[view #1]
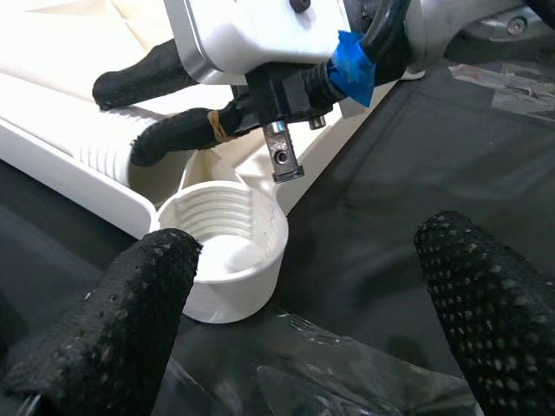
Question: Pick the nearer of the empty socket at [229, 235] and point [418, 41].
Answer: Point [418, 41].

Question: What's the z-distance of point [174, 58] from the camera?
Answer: 147 millimetres.

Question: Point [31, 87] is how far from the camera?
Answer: 225 millimetres.

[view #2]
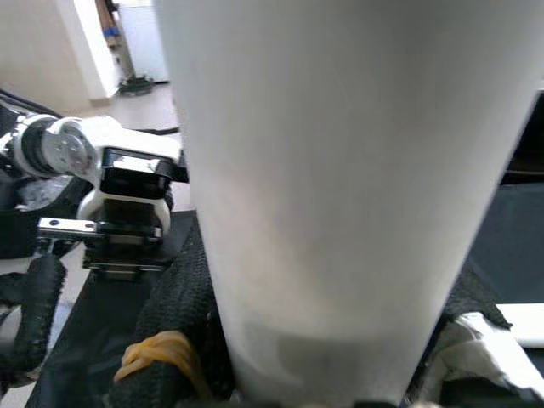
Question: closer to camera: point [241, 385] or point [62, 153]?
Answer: Point [241, 385].

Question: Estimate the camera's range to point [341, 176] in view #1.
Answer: 278 millimetres.

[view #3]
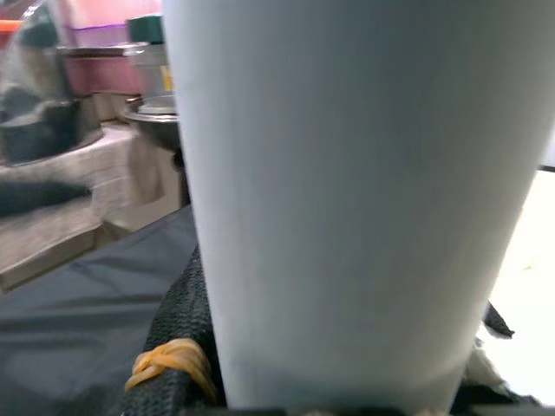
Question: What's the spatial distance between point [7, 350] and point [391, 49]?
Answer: 365 millimetres.

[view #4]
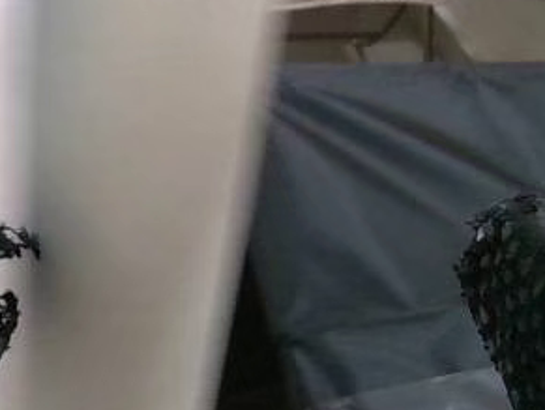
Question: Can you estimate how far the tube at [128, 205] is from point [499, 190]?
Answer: 339 millimetres.

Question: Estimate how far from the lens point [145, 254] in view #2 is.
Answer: 260 millimetres.

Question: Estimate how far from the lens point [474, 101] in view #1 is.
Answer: 401 millimetres.

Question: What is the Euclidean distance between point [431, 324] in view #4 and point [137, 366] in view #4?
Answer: 247 millimetres.

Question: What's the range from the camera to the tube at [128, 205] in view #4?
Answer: 96 millimetres.

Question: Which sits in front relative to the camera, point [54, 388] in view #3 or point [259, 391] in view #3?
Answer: Point [259, 391] in view #3.

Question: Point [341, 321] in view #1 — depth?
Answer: 187 millimetres.

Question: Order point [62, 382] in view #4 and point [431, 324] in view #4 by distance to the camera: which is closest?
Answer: Point [62, 382] in view #4.

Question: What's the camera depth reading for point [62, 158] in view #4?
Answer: 96 millimetres.

